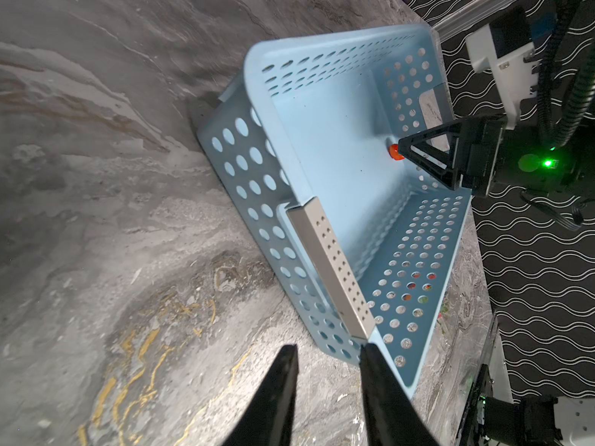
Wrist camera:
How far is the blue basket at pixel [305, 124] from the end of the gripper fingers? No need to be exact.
196 mm

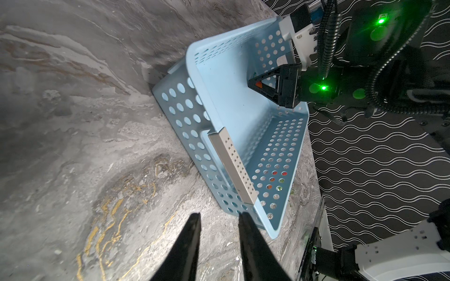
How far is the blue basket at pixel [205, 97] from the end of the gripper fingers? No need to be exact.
82 mm

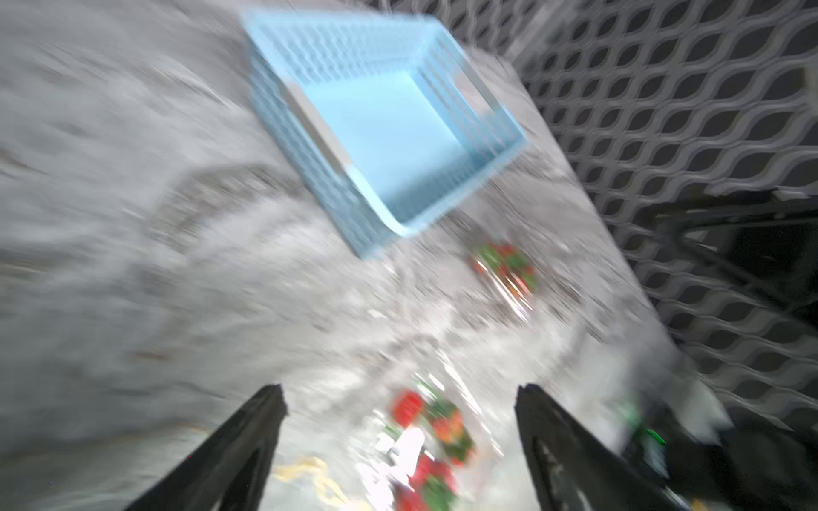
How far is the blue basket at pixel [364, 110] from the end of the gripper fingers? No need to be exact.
361 mm

